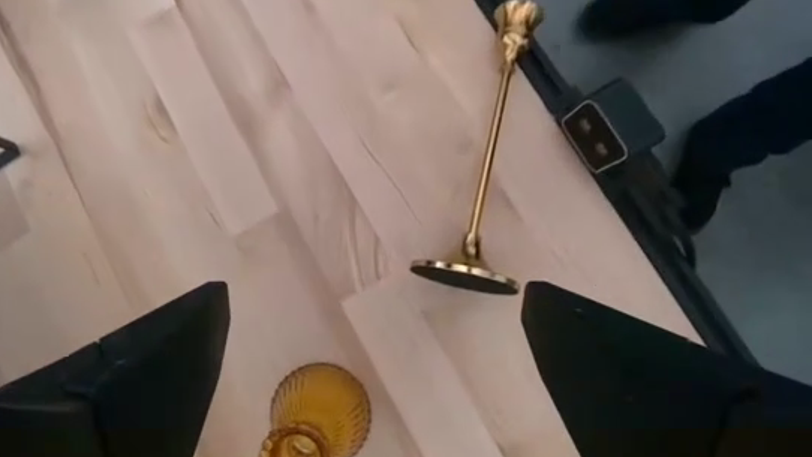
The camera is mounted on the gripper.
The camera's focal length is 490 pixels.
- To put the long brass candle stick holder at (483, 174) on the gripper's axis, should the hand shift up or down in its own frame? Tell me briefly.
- Move the gripper down.
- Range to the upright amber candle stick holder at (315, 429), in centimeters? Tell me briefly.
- Around 25.2 cm.
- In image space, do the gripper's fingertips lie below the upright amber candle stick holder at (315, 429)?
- No.
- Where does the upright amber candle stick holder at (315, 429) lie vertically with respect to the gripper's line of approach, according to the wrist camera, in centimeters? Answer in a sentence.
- The upright amber candle stick holder at (315, 429) is 13.2 cm down.
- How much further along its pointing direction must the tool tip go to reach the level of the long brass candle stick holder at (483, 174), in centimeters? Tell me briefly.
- About 23.0 cm.
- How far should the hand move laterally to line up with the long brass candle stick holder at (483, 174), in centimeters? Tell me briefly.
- My estimate is 9.0 cm right.
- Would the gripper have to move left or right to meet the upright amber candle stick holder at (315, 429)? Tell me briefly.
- I'd say left.
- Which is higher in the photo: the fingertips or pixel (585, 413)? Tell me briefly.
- In the photo, the fingertips appear higher than pixel (585, 413).
